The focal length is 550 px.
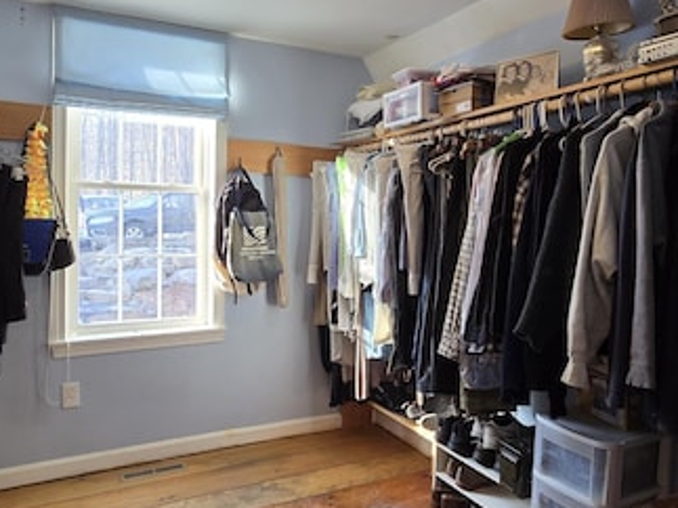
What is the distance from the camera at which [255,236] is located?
2799 mm

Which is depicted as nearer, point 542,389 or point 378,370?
point 542,389

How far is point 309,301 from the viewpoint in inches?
125

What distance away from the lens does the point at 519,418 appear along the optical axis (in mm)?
2206

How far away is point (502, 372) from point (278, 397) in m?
1.70

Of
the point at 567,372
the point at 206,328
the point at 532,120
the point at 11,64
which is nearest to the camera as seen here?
the point at 567,372

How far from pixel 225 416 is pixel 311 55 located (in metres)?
2.03

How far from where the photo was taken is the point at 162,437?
2.80 m

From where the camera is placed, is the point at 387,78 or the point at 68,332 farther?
the point at 387,78

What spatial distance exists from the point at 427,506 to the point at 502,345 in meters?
1.08

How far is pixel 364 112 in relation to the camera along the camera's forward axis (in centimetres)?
295

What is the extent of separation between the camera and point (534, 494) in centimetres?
189

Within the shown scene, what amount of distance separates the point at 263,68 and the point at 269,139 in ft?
1.25

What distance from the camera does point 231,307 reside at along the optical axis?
2.96 meters

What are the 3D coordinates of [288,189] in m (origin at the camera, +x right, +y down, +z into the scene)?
(-0.28, -0.36, 3.04)

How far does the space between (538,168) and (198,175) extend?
178 cm

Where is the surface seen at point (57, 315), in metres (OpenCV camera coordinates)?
(-1.30, 0.28, 2.53)

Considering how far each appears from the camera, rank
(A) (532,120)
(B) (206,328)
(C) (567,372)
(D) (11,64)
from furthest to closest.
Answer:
1. (B) (206,328)
2. (D) (11,64)
3. (A) (532,120)
4. (C) (567,372)

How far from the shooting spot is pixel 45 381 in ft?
8.31

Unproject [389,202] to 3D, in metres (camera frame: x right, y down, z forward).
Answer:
(0.21, -0.22, 2.36)

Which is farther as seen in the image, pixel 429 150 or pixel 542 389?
pixel 429 150

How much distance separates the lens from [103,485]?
98.9 inches

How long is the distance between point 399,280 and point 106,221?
1456 millimetres
